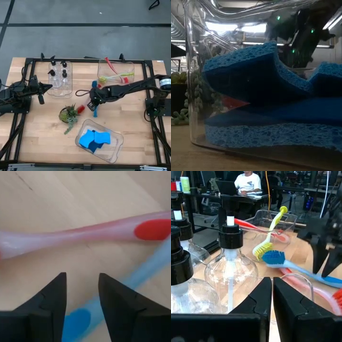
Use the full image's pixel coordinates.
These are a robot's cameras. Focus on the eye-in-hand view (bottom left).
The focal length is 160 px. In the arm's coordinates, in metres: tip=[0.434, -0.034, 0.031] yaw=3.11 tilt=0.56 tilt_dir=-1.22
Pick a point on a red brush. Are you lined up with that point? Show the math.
Red brush: pixel (60, 235)
Where the gripper would land: (88, 282)
Gap right in the image ~ -0.023 m
Gap up in the image ~ 0.041 m
Image right, in the arm's axes = (cos(yaw), sin(yaw)) = (cos(3.11), sin(3.11)) = (-1.000, 0.032)
Image up, in the arm's axes = (-sin(yaw), cos(yaw)) = (-0.032, -1.000)
Move = gap right * image right + gap up * image up = -0.023 * (-1.000, 0.032) + 0.041 * (-0.032, -1.000) = (0.022, -0.042) m
New position = tip + move = (0.434, -0.034) + (0.022, -0.042) = (0.456, -0.076) m
Length of the move = sqrt(0.022**2 + (-0.042)**2) = 0.047 m
Lined up (within 0.02 m)? 0.047 >= 0.02, so no
